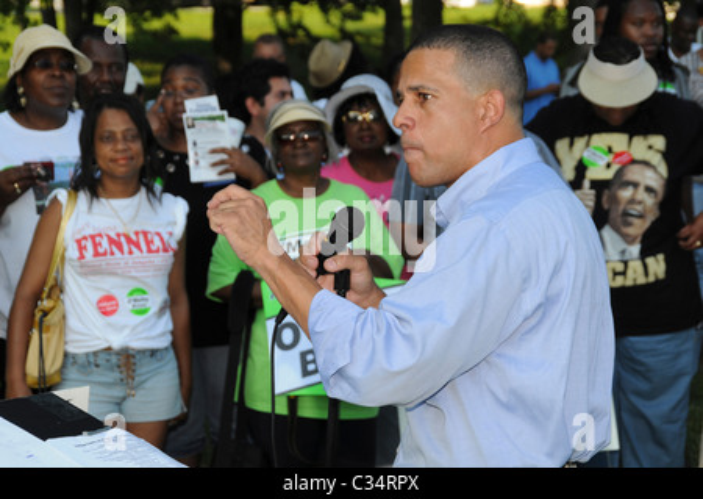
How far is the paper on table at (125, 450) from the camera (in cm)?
218.2
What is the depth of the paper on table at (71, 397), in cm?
277.1
